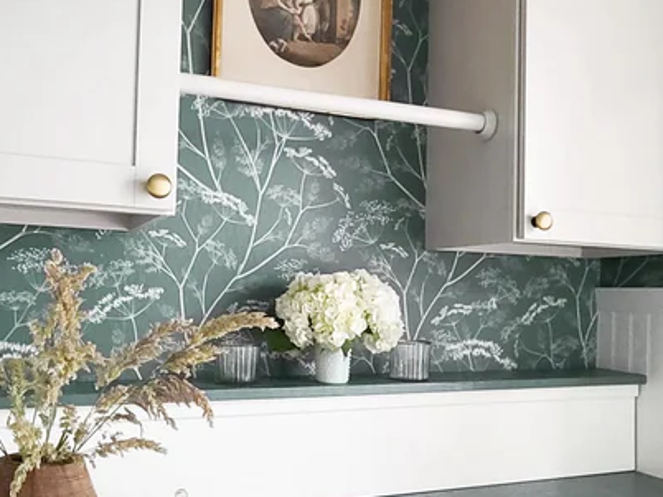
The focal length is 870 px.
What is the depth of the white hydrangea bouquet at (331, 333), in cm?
163.9
